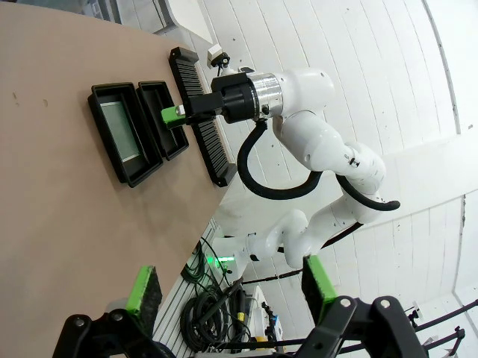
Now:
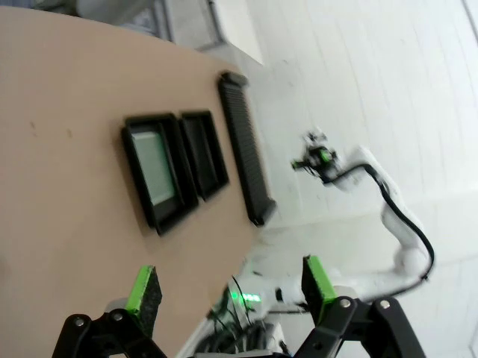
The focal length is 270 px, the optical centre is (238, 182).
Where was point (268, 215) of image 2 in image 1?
[229, 176]
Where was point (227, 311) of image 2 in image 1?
[205, 275]
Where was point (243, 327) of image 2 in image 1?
[222, 289]
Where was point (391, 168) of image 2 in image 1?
[347, 129]
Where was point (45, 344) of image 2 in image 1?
[38, 291]
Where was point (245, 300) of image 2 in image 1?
[220, 263]
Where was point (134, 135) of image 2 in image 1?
[100, 101]
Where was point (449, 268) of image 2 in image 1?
[418, 220]
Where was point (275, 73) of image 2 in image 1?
[225, 50]
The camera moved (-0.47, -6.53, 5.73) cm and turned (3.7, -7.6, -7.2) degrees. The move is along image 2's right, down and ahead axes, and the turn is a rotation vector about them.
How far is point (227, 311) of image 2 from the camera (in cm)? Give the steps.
Same point in image 1: (205, 275)
Lens distortion: too large to triangulate
Estimated depth ≈ 89.1 cm
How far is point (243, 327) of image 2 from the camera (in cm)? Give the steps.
Same point in image 1: (222, 289)
Lens distortion: too large to triangulate
Estimated depth ≈ 96.1 cm
